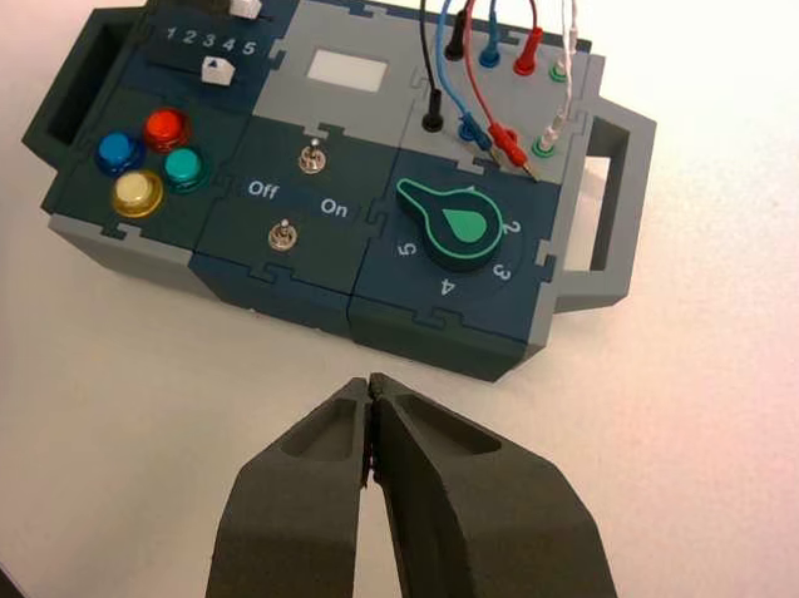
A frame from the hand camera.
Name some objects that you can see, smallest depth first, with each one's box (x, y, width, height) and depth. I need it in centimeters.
- white cable: [538, 0, 40, 153], 30.8 cm
- blue cable: [435, 0, 58, 152], 32.2 cm
- blue cable: [479, 0, 21, 69], 33.8 cm
- black cable: [444, 3, 25, 58], 33.8 cm

